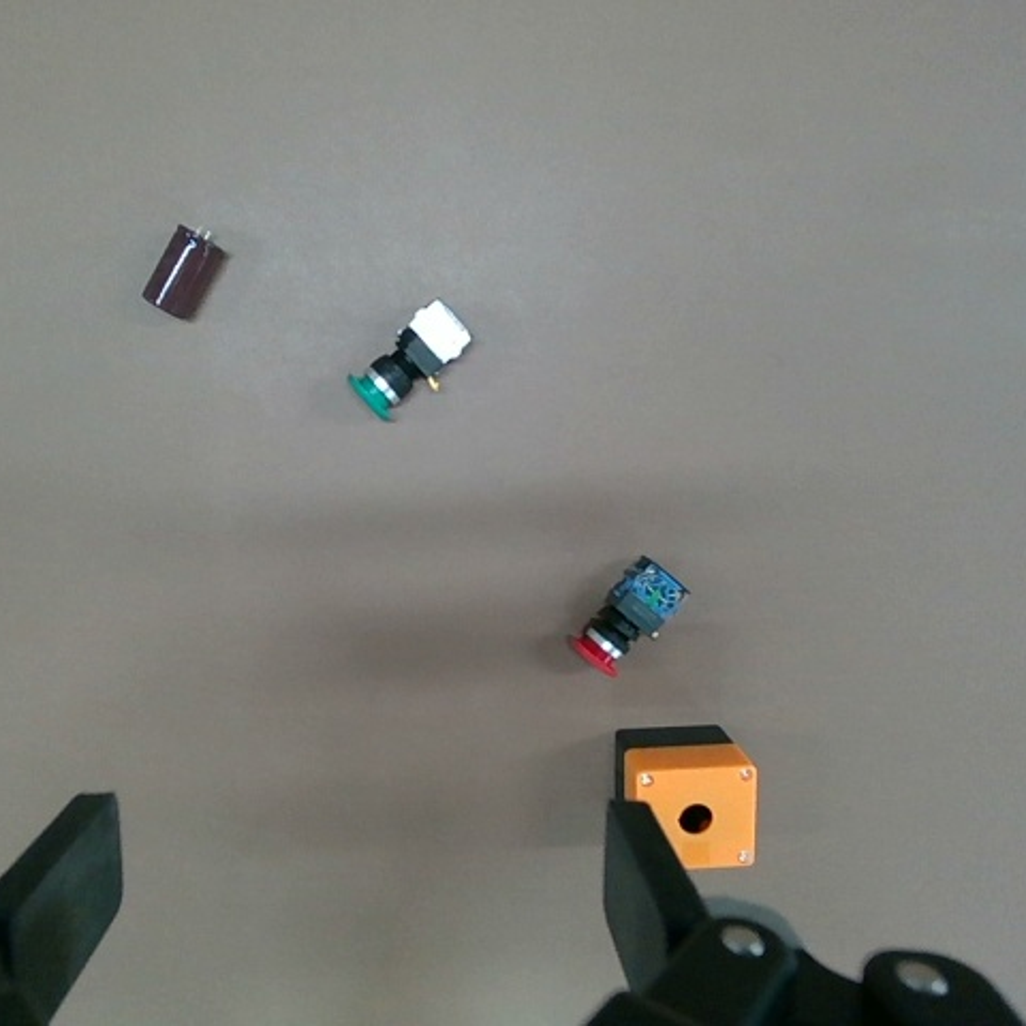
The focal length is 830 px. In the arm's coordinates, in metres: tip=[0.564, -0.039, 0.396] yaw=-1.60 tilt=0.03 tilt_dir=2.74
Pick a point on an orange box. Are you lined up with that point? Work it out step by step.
Orange box: at (687, 770)
Where the gripper would land: (409, 519)
Gap right in the picture ≈ 0.178 m
Gap up in the picture ≈ -0.157 m
Picture right, in the arm's axes = (cos(yaw), sin(yaw)) = (cos(-1.60), sin(-1.60)) = (-0.029, -1.000)
Picture up, in the arm's axes = (-sin(yaw), cos(yaw)) = (1.000, -0.029)
Move = gap right · picture right + gap up · picture up = 0.178 · (-0.029, -1.000) + (-0.157) · (1.000, -0.029) = (-0.162, -0.173) m
New position = tip + move = (0.564, -0.039) + (-0.162, -0.173) = (0.402, -0.212) m
Distance to move = √((-0.162)² + (-0.173)²) = 0.237 m
Lined up (within 0.02 m)? 0.237 ≥ 0.02, so no
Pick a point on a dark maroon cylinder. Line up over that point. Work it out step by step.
Dark maroon cylinder: at (184, 276)
Where the gripper would land: (409, 519)
Gap right in the picture ≈ -0.136 m
Gap up in the picture ≈ 0.156 m
Picture right, in the arm's axes = (cos(yaw), sin(yaw)) = (cos(-1.60), sin(-1.60)) = (-0.029, -1.000)
Picture up, in the arm's axes = (-sin(yaw), cos(yaw)) = (1.000, -0.029)
Move = gap right · picture right + gap up · picture up = -0.136 · (-0.029, -1.000) + 0.156 · (1.000, -0.029) = (0.160, 0.131) m
New position = tip + move = (0.564, -0.039) + (0.160, 0.131) = (0.724, 0.092) m
Distance to move = √(0.160² + 0.131²) = 0.207 m
Already lined up (within 0.02 m)? 0.207 ≥ 0.02, so no
